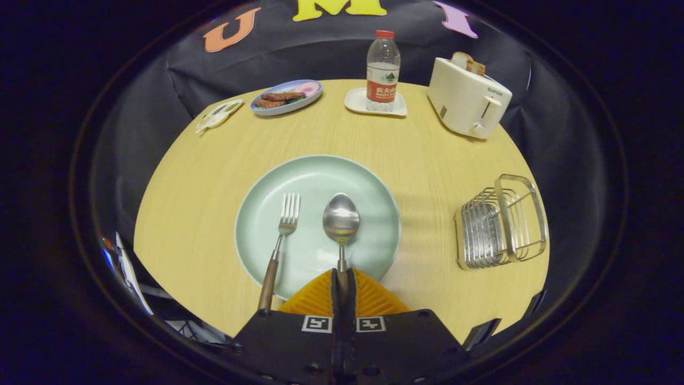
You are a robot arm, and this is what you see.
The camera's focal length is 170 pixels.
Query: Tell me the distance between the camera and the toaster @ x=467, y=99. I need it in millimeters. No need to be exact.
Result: 199
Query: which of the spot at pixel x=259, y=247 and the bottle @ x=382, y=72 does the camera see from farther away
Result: bottle @ x=382, y=72
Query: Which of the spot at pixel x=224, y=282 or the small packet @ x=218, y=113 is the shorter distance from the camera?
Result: spot at pixel x=224, y=282
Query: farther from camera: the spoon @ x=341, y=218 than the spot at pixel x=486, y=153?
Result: No
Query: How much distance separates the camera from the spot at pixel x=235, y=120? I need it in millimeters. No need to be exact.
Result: 368
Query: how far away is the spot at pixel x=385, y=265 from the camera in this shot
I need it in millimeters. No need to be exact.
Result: 163
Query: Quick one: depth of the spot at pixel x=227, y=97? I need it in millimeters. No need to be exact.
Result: 543
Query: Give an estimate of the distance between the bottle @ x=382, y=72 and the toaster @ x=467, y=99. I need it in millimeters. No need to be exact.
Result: 165
